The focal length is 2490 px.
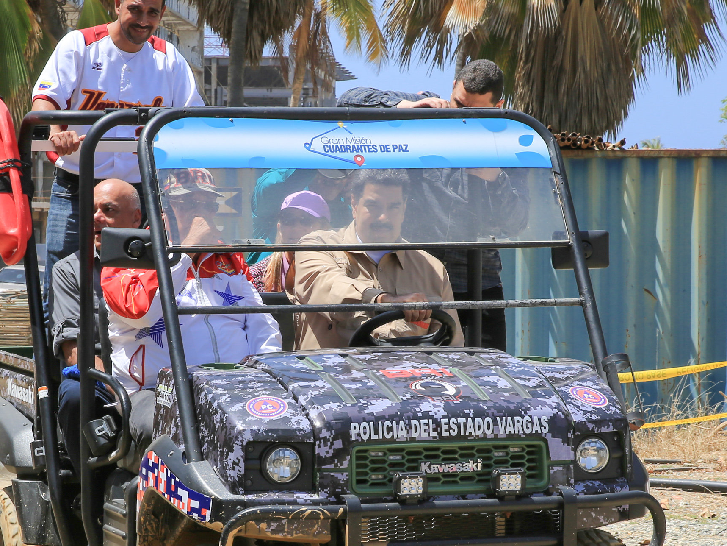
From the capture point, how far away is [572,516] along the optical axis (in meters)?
7.19

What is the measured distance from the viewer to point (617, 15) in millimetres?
28234

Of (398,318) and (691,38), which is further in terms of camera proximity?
(691,38)

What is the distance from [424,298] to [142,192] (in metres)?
1.40

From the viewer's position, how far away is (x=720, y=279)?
21.4 meters

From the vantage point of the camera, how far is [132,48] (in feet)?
36.9

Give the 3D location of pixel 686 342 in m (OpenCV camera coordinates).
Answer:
(2.77, 0.59, 21.37)

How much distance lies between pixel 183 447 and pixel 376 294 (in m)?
1.64

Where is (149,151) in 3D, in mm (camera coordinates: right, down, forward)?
(-697, -393, 8115)

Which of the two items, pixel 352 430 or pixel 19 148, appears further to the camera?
pixel 19 148

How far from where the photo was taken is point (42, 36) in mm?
23021

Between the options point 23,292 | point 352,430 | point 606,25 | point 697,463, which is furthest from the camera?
point 23,292

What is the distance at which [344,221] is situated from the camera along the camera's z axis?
851 cm

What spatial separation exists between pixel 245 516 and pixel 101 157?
4.02 m

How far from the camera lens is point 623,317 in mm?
21535

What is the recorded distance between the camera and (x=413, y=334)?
8.98m

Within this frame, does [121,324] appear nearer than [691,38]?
Yes

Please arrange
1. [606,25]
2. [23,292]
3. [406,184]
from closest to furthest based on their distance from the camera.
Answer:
[406,184] < [606,25] < [23,292]

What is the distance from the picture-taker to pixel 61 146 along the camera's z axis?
991 cm

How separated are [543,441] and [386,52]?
1430 inches

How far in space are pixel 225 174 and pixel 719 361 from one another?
44.8 ft

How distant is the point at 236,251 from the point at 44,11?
655 inches

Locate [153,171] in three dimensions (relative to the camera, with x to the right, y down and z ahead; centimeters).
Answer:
(-68, -33, 808)
